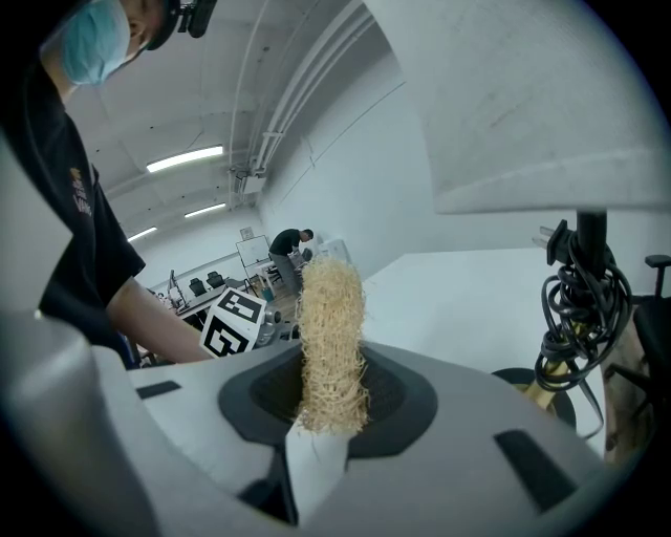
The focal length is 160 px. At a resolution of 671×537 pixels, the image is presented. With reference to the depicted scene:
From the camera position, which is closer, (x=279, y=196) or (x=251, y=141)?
(x=251, y=141)

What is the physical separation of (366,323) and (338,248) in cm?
210.9

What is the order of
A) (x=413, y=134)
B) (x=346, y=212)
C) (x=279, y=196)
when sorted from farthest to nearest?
(x=279, y=196)
(x=346, y=212)
(x=413, y=134)

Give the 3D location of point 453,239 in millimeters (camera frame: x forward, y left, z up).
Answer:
(1232, -1058, 230)

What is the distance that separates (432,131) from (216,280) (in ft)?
17.107

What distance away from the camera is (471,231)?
107.5 centimetres

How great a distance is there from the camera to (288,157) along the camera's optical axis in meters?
2.684

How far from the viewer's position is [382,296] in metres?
0.444

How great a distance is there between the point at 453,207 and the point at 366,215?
100.8 cm

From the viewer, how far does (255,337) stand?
14.5 cm

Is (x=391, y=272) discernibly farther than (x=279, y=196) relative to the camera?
No

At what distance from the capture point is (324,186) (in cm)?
225.8

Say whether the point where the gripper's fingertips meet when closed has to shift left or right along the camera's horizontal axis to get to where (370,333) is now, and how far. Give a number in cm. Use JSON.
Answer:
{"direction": "right", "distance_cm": 7.9}

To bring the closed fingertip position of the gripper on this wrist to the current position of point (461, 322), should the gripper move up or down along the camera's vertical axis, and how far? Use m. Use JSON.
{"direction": "down", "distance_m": 0.052}

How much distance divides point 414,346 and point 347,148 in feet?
6.911

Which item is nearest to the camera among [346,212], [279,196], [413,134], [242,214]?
[413,134]

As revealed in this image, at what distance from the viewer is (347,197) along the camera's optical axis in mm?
2015

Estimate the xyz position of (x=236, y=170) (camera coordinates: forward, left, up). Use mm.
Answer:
(3041, 2363, 2237)

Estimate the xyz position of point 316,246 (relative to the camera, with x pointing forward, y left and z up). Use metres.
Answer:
(3.168, 0.413, 0.366)

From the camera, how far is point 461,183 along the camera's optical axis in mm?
982

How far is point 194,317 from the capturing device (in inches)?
88.18

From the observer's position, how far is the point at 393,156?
1.320 m

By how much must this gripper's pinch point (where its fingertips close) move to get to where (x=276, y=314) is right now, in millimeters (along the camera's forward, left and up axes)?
(106, 79, -17)

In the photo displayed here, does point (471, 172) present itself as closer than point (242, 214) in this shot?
Yes

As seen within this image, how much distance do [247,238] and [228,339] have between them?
589.7 centimetres

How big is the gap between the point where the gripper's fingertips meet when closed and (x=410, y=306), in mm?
308

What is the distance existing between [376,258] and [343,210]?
0.829 metres
